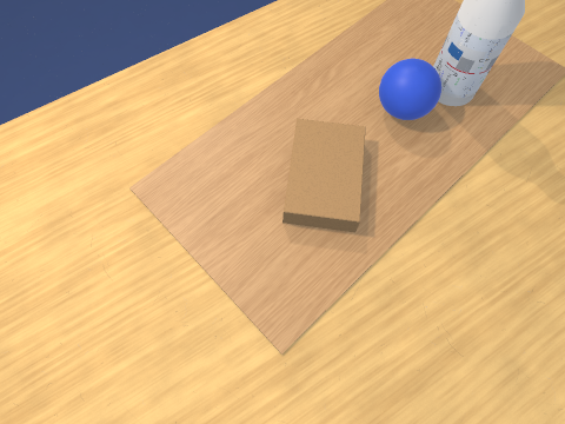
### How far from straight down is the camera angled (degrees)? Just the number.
26

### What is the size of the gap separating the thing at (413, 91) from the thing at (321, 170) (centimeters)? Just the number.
3.6

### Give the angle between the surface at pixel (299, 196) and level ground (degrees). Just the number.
0

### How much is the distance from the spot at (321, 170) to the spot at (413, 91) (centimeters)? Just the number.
12.8

